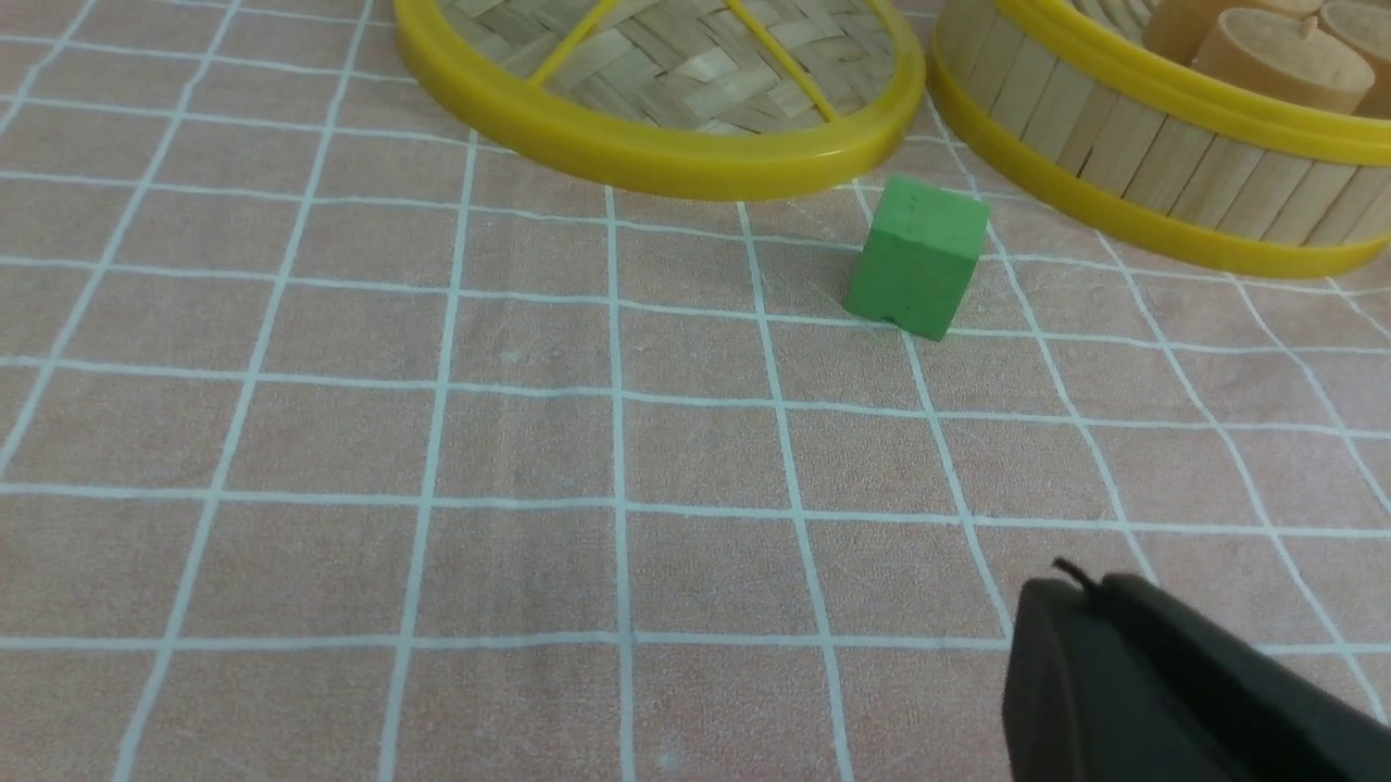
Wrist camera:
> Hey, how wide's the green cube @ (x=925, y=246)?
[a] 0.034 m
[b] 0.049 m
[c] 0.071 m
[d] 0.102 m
a
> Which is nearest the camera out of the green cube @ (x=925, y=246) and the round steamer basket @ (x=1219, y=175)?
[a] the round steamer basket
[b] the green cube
b
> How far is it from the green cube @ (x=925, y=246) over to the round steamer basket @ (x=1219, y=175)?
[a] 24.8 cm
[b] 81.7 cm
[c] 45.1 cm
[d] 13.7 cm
d
